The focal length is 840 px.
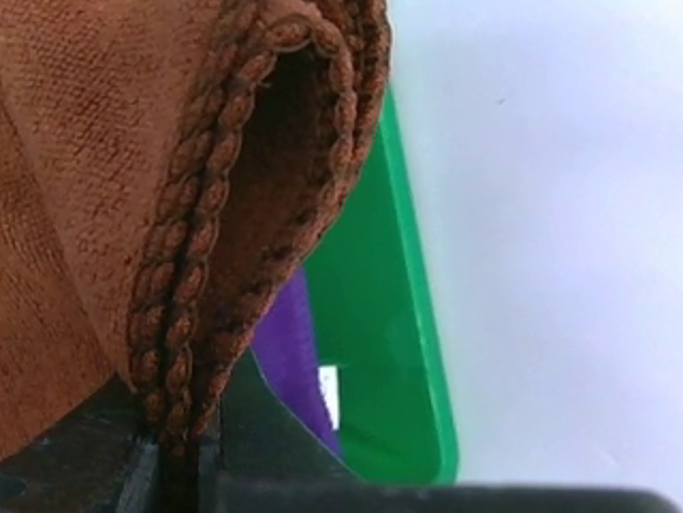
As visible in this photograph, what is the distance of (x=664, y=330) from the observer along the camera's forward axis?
10.60 inches

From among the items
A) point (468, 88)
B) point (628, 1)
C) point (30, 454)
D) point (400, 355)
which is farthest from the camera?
point (400, 355)

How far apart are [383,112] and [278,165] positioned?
0.204 meters

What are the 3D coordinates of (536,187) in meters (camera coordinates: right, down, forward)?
(0.063, -0.023, 0.285)

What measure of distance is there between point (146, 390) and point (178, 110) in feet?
0.104

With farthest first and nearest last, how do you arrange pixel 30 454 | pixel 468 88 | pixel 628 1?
pixel 468 88
pixel 628 1
pixel 30 454

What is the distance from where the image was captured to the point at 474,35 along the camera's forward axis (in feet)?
0.938

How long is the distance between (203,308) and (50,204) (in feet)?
0.087

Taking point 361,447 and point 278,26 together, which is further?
point 361,447

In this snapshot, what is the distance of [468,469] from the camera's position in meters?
0.329

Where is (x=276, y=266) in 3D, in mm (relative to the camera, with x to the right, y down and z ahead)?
(-8, 1, 102)

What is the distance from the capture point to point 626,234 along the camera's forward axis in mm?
269

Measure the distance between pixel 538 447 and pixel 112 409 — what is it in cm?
23.6

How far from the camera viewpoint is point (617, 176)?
0.876ft

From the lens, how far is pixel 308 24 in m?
0.091

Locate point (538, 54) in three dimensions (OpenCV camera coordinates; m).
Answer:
(0.062, -0.064, 0.273)

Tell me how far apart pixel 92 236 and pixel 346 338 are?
0.774 ft

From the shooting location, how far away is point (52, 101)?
0.104m

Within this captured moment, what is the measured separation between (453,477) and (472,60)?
0.503 feet

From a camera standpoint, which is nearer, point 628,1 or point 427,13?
point 628,1

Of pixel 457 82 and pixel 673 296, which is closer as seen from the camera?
pixel 673 296

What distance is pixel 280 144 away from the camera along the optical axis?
0.341 ft

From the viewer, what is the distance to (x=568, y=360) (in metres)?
0.292
